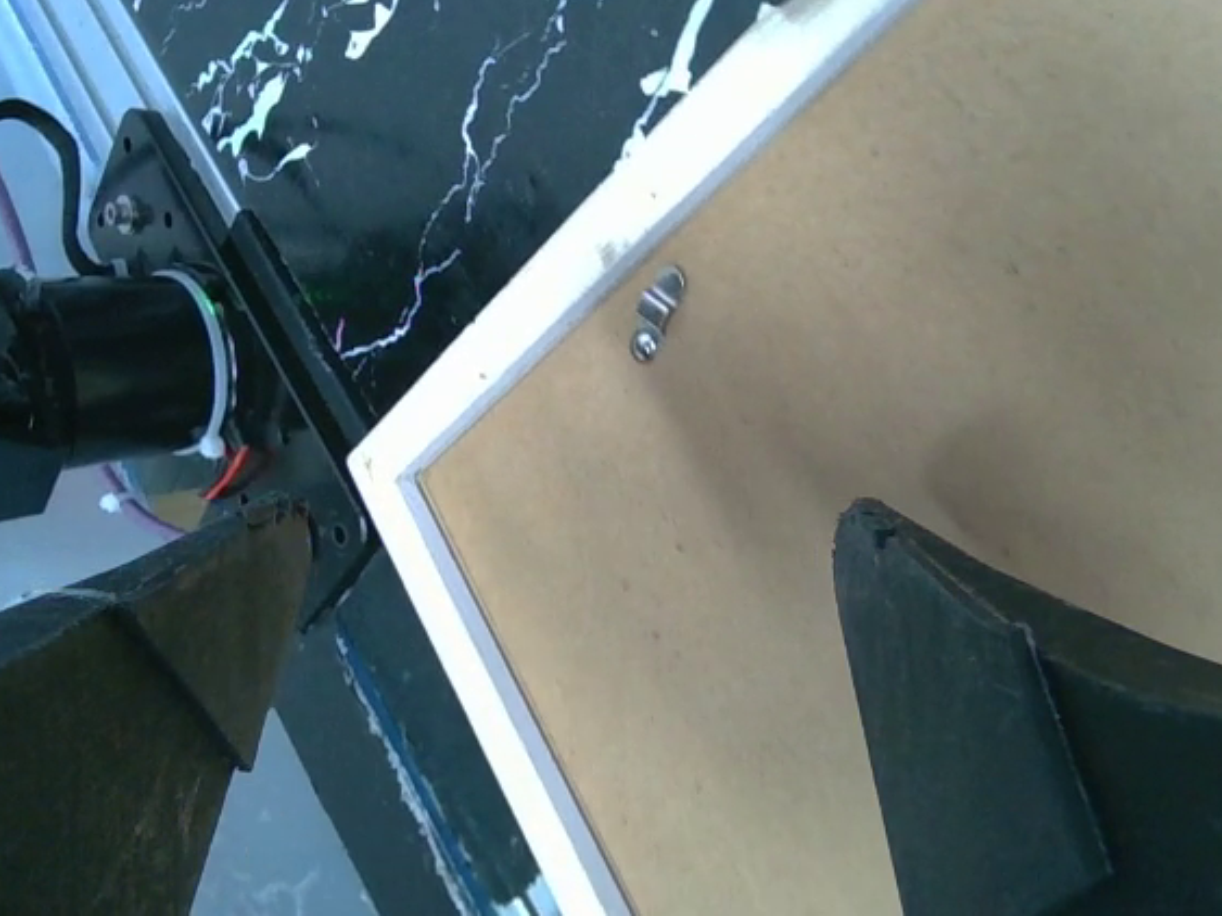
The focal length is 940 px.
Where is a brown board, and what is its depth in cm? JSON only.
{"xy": [1105, 313], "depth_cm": 14.9}
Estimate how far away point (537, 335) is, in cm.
21.6
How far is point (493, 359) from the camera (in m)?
0.225
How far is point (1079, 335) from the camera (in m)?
0.152
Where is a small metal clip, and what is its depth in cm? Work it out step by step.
Location: (665, 296)
Edges: (636, 357), (674, 267)
Size in pixels = √((674 - 636)² + (357 - 267)²) = 98 px
Actual size ≈ 2.2 cm
Depth = focal length × actual size / size in pixels = 940 × 2.2 / 98 = 21.1 cm
